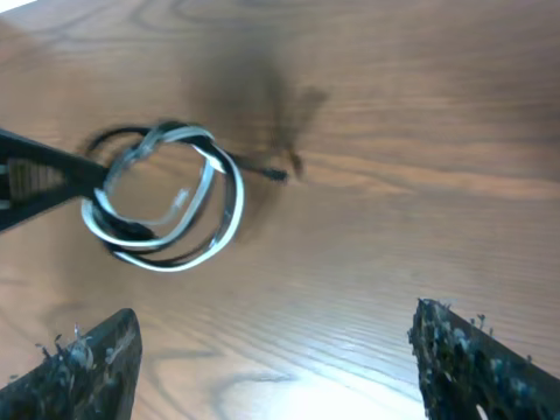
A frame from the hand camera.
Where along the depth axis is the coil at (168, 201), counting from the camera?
about 46.3 cm

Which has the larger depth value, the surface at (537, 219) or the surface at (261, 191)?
the surface at (261, 191)

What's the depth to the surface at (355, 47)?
about 38.8 cm

